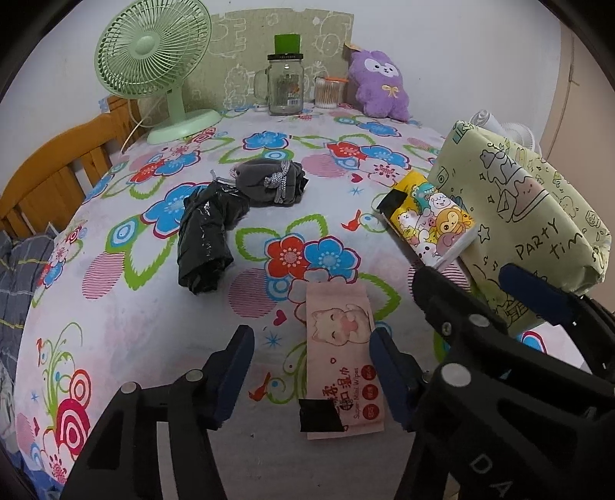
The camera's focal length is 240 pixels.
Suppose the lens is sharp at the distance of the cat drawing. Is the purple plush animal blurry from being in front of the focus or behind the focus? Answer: behind the focus
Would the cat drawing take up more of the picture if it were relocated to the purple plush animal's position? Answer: no
